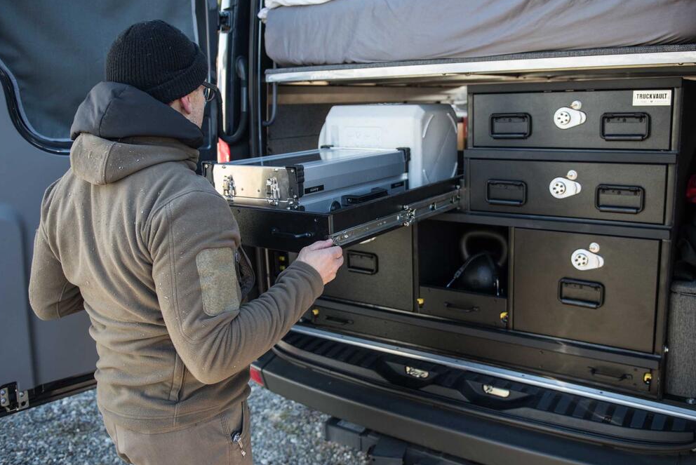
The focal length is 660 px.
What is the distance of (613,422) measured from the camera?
2.02 m

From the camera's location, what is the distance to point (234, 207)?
204 centimetres

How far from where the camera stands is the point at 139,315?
1607mm

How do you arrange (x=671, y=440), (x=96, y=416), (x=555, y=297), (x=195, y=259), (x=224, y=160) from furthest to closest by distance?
(x=96, y=416)
(x=224, y=160)
(x=555, y=297)
(x=671, y=440)
(x=195, y=259)

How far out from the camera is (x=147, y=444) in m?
1.69

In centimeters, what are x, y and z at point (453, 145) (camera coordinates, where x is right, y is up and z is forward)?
(46, 38, 281)

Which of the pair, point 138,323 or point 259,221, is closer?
point 138,323

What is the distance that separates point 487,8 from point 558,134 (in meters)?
0.50

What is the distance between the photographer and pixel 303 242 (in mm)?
1848

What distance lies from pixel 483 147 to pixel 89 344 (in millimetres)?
1606

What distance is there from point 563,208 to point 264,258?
1.28 metres

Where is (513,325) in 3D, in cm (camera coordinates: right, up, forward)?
(62, -35, 243)

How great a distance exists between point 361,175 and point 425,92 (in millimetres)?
1716

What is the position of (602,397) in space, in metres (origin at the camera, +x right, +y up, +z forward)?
(0.86, -0.56, 2.19)

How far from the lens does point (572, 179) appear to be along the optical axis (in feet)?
7.37

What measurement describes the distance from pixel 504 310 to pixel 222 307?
1.28 metres

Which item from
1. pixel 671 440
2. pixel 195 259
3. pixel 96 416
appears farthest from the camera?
pixel 96 416

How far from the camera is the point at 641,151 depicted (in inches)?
83.4

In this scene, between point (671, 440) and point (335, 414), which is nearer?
point (671, 440)

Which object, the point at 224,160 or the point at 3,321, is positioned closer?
the point at 3,321

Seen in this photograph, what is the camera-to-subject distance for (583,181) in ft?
7.30

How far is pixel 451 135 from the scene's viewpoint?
280 centimetres

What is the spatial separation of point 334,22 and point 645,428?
5.90 ft
